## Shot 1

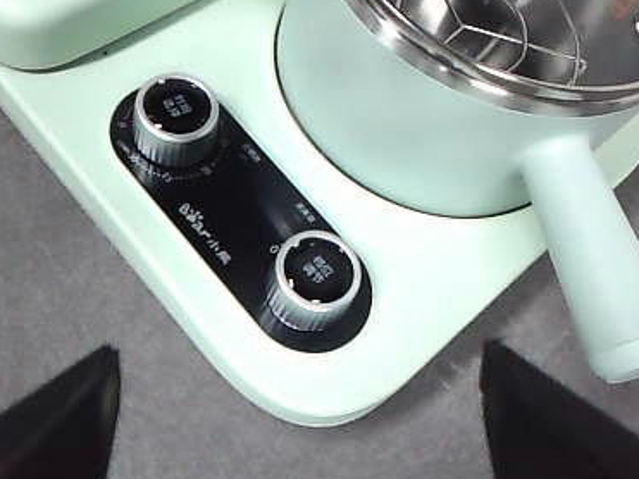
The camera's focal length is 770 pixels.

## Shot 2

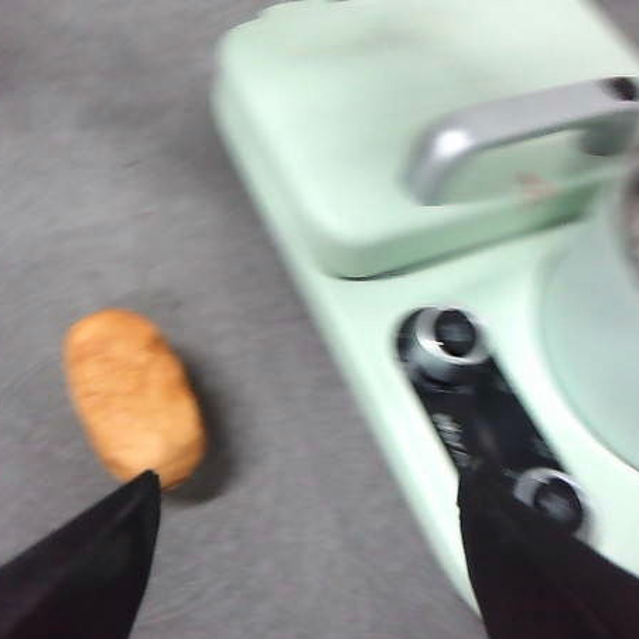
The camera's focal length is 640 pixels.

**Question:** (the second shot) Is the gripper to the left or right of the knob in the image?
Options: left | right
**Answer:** left

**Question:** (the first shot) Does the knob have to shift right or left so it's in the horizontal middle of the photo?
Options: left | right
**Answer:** right

